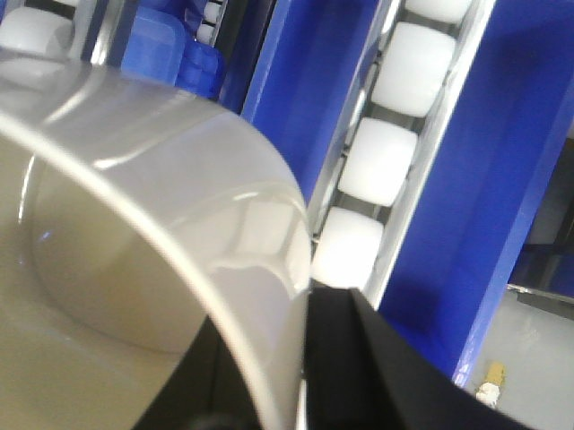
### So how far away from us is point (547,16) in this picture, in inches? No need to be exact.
22

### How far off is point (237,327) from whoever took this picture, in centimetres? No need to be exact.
7

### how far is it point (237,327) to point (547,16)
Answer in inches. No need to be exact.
25

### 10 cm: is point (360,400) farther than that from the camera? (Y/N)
N

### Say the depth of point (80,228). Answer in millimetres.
161

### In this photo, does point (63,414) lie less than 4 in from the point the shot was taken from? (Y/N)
N

